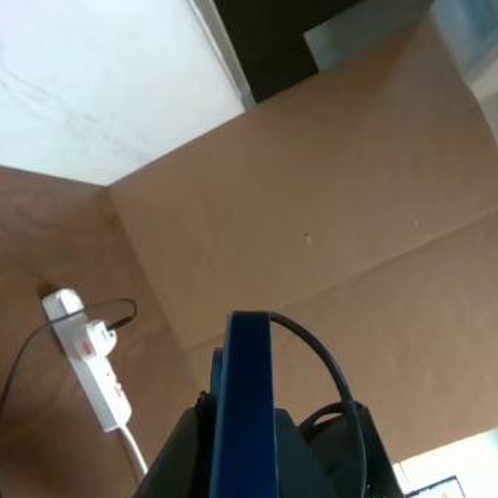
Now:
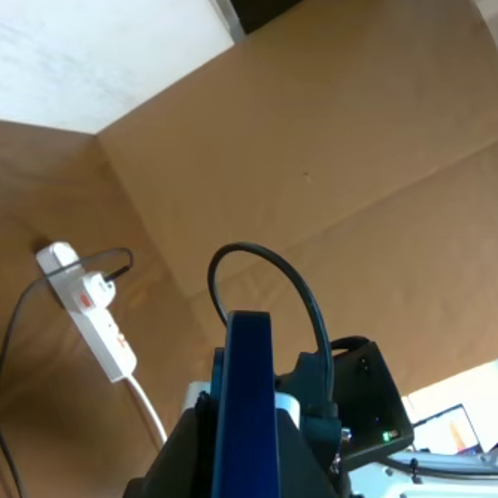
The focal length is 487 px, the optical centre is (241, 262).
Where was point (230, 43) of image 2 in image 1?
[241, 110]
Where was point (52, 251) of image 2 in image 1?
[59, 298]
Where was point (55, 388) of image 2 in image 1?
[50, 434]
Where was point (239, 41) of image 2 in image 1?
[249, 108]
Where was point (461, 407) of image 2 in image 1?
[455, 479]
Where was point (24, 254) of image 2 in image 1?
[31, 299]
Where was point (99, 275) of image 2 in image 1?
[101, 323]
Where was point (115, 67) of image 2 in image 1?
[132, 127]
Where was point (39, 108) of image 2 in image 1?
[57, 160]
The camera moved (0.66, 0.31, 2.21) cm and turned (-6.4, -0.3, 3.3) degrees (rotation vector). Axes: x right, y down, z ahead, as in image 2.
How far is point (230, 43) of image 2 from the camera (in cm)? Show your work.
Match in image 1: (241, 110)
Lens distortion: small
Corrected for the turn = (241, 110) rotated by (6.4, 0.3, -3.3) degrees = (233, 48)
Shift in y = 48 − 43 = 5 px, too small to triangulate
Estimated depth ≈ 94.0 cm
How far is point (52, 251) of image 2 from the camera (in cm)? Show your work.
Match in image 1: (59, 298)
Lens distortion: small
Corrected for the turn = (59, 298) rotated by (6.4, 0.3, -3.3) degrees = (63, 254)
Shift in x = 63 − 52 = 11 px
Pixels from centre = 63 − 241 = -178 px
Depth = (focal length × move right − pixels from centre × move ahead) ÷ shift = (487 × 0.66 − (-178) × 2.21) ÷ 11 = (321.42 − (-393.38)) ÷ 11 = 714.8 ÷ 11 = 65.0 cm
